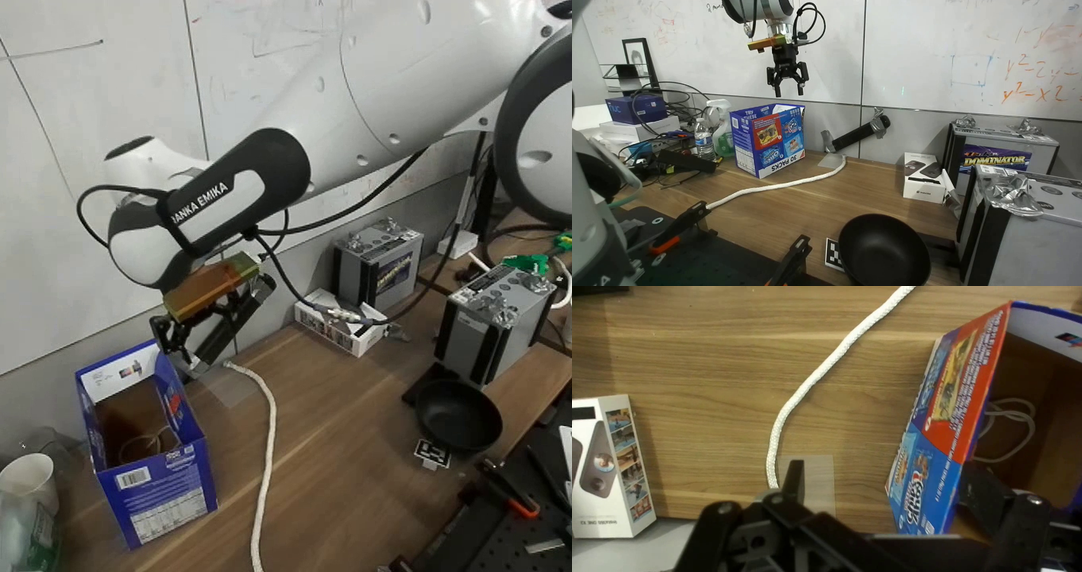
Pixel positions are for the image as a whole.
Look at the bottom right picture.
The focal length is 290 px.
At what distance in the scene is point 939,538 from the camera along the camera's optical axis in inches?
3.80

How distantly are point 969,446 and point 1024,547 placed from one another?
144 millimetres

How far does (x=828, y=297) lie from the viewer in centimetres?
41.5

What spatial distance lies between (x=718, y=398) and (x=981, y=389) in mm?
387

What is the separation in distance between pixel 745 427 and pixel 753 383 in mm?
74

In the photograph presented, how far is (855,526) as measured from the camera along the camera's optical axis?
500mm

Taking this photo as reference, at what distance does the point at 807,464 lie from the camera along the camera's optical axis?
0.482m

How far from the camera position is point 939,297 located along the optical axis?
0.402 meters

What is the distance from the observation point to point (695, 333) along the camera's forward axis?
0.449m

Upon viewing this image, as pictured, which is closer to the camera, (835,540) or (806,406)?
(835,540)

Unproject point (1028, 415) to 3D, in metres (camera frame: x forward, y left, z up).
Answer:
(0.416, -0.285, 0.021)

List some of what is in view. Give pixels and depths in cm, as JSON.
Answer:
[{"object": "box", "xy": [970, 417], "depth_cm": 22.0}]

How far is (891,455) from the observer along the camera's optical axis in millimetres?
464

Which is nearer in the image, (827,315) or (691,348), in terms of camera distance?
(827,315)

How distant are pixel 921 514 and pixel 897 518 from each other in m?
0.088

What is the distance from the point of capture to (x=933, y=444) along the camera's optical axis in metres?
0.281

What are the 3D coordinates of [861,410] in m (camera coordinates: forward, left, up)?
(0.451, -0.052, 0.032)

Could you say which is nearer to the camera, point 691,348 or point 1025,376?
point 1025,376
